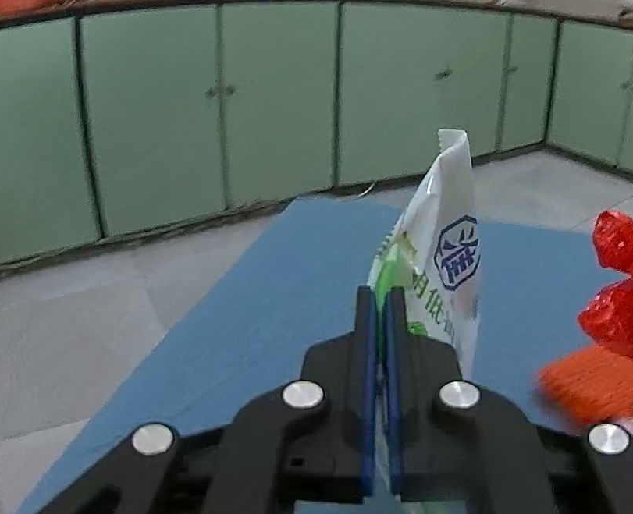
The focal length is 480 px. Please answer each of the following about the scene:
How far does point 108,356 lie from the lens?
1079 millimetres

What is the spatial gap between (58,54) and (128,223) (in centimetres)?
55.6

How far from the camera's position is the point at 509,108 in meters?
2.06

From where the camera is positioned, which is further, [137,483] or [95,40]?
[95,40]

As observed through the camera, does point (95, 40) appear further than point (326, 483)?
Yes

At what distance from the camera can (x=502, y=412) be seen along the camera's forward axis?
75 millimetres

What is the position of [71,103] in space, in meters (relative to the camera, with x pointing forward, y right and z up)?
(1.178, -0.703, 0.399)

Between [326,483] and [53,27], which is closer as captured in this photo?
[326,483]

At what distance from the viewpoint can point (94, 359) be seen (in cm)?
106.4

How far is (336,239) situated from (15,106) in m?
1.11

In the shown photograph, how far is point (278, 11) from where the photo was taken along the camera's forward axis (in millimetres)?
1347

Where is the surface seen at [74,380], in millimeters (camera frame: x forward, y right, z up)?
(1001, -569, -301)

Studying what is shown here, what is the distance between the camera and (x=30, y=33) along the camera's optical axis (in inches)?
40.36

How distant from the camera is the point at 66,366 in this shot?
1038 mm

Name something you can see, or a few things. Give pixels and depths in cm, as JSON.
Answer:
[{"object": "green cabinets", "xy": [158, 112], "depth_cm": 132.4}, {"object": "blue floor mat", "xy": [236, 338], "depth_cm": 36.6}]

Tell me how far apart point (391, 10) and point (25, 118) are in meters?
1.26

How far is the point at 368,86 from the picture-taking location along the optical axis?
5.338 ft

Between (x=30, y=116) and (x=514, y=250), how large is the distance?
126.4 centimetres
